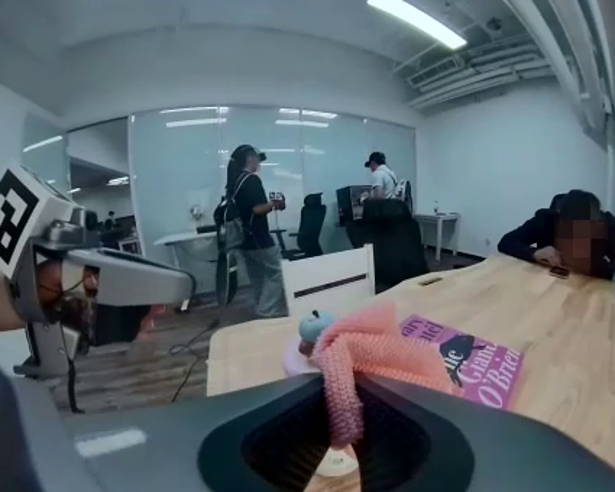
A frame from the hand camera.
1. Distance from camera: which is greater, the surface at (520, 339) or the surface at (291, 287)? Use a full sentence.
Checking the surface at (520, 339) against the surface at (291, 287), the farther from the camera turns out to be the surface at (291, 287).
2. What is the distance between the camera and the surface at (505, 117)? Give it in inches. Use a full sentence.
In camera coordinates, the surface at (505, 117) has a depth of 82.1in.
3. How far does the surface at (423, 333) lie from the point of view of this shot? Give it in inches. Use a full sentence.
In camera coordinates, the surface at (423, 333) has a depth of 14.0in.
